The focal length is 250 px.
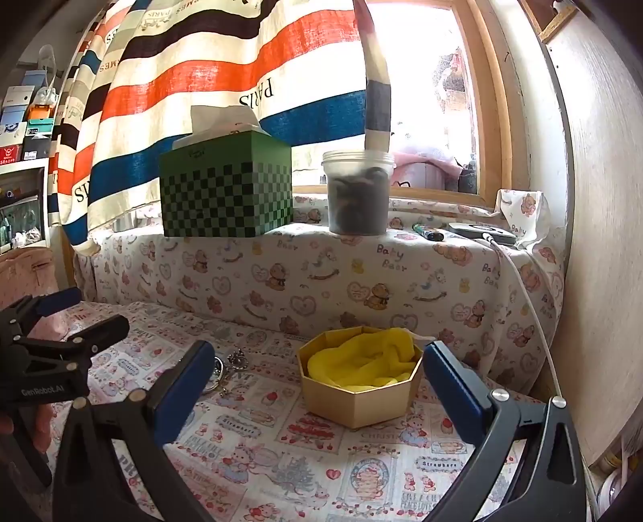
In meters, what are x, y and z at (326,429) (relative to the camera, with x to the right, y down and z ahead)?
(0.006, 0.137, 0.182)

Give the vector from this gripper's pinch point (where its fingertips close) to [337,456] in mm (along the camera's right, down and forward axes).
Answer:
(13, 108, 23)

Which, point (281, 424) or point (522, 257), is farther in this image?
point (522, 257)

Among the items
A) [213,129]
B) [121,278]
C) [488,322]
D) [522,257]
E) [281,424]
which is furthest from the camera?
[121,278]

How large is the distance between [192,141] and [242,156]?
0.355 feet

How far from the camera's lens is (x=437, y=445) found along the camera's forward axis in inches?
6.06

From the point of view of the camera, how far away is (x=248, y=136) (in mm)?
249

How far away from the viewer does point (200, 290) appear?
366 mm

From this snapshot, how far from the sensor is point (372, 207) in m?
0.287

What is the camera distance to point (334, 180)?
289 millimetres

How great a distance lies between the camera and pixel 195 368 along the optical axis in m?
0.082

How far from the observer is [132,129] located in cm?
29.1

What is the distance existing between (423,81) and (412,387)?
546 millimetres

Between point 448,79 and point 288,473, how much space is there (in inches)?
24.70

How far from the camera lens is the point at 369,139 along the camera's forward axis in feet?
0.883

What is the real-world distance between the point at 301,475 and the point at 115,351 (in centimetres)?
29.8

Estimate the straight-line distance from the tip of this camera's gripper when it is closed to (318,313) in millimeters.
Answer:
193

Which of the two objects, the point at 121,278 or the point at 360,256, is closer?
the point at 360,256

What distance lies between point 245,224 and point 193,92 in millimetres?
280

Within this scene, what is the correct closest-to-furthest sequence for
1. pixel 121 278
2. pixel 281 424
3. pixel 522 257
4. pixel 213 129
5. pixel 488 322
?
pixel 281 424
pixel 522 257
pixel 488 322
pixel 213 129
pixel 121 278

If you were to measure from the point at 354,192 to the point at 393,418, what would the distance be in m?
0.247

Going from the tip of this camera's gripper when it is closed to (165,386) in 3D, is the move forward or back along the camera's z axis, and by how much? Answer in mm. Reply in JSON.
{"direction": "back", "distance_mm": 65}

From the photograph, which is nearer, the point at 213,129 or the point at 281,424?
the point at 281,424

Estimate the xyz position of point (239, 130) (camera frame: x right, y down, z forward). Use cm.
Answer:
(-10.3, -17.9, 26.5)

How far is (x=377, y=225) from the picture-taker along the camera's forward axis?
0.974 ft

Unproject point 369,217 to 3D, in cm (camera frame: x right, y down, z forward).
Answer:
(6.1, -6.5, 29.1)

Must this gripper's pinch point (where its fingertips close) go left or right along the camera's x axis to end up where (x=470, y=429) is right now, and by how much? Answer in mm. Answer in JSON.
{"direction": "right", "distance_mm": 49}
